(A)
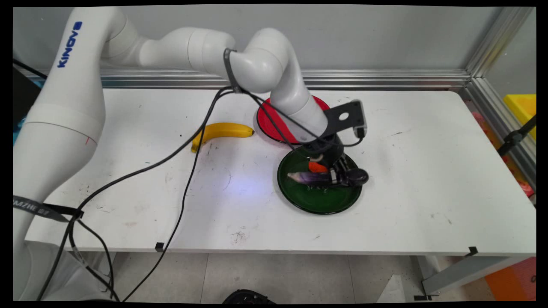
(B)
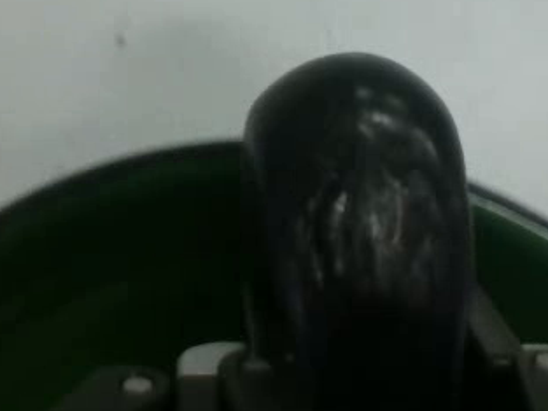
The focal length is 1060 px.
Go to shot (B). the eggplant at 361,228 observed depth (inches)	6
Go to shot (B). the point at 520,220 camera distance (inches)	10
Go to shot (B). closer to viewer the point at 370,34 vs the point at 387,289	point at 387,289
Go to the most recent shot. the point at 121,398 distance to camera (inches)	5
